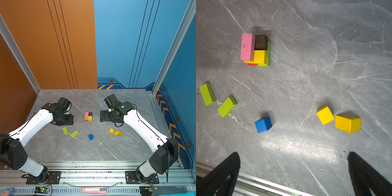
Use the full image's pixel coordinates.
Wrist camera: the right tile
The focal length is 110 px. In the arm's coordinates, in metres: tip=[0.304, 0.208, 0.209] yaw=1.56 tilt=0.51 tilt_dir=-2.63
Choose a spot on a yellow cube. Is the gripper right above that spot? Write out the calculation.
Yellow cube: pixel (325, 114)
Spot straight below the gripper: (312, 113)
Error right in the image ≈ 0.032 m
Error up in the image ≈ 0.004 m
Image right, in the arm's axes = (cos(yaw), sin(yaw)) = (cos(1.56), sin(1.56)) = (0.011, 1.000)
Image up, in the arm's axes = (-sin(yaw), cos(yaw)) = (-1.000, 0.011)
Move = error right · image right + error up · image up = 0.032 · (0.011, 1.000) + 0.004 · (-1.000, 0.011) = (-0.004, 0.032) m
Goal = tip + move = (0.304, 0.208) + (-0.004, 0.032) = (0.300, 0.240) m
Distance to move = √((-0.004)² + 0.032²) = 0.032 m
Lined up (within 0.02 m)? 0.032 ≥ 0.02, so no
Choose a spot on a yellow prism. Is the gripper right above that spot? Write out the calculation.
Yellow prism: pixel (347, 123)
Spot straight below the gripper: (312, 113)
Error right in the image ≈ 0.078 m
Error up in the image ≈ -0.013 m
Image right, in the arm's axes = (cos(yaw), sin(yaw)) = (cos(1.56), sin(1.56)) = (0.011, 1.000)
Image up, in the arm's axes = (-sin(yaw), cos(yaw)) = (-1.000, 0.011)
Move = error right · image right + error up · image up = 0.078 · (0.011, 1.000) + (-0.013) · (-1.000, 0.011) = (0.014, 0.078) m
Goal = tip + move = (0.304, 0.208) + (0.014, 0.078) = (0.318, 0.286) m
Distance to move = √(0.014² + 0.078²) = 0.079 m
Lined up (within 0.02 m)? 0.079 ≥ 0.02, so no
